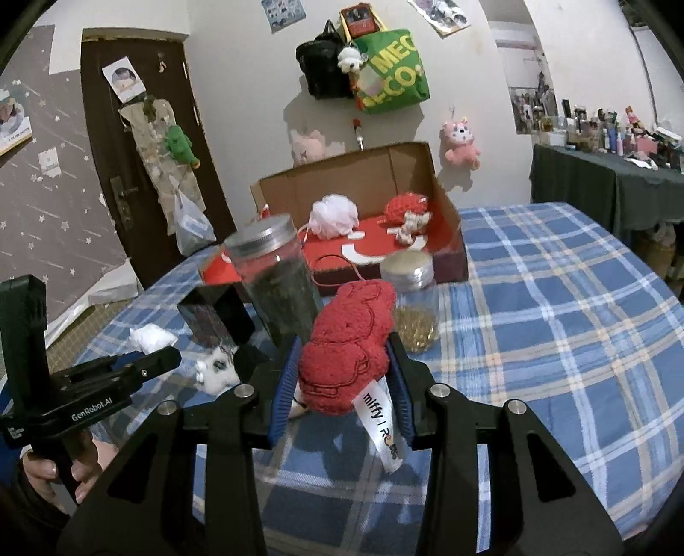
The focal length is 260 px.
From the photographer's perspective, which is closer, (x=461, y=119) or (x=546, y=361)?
(x=546, y=361)

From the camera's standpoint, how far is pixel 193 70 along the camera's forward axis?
112.4cm

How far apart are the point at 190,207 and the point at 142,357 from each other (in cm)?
120.7

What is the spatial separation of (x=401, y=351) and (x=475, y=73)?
1.393m

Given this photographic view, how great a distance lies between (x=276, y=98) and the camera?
117.1 centimetres

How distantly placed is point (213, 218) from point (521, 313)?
1.611 metres

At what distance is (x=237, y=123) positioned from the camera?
1290 mm

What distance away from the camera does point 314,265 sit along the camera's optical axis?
1.298ft

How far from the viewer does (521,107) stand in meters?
0.876

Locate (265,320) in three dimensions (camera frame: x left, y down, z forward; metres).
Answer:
(0.061, 0.039, 0.209)

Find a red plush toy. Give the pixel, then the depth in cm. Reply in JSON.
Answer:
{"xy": [349, 342], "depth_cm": 10.5}

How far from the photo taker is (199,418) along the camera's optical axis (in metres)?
0.064

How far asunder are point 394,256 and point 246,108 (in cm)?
150.6

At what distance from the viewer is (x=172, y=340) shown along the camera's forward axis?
0.591 feet

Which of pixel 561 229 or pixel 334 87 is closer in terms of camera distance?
pixel 561 229

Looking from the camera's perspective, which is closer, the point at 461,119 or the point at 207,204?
the point at 461,119

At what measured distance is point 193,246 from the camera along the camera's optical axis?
1.179m

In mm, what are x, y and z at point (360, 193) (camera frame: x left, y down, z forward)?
(-40, -156, 500)
